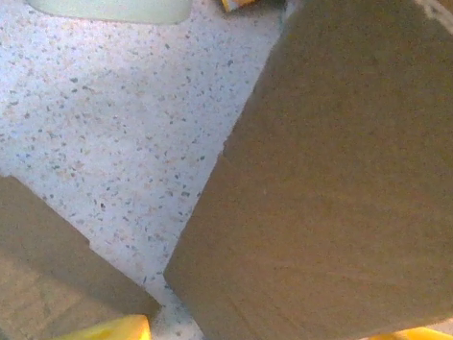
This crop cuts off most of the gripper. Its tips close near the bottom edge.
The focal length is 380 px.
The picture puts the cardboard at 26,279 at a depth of 17 cm.
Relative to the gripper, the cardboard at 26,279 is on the left.
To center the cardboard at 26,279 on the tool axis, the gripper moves 11 cm left and 4 cm down.
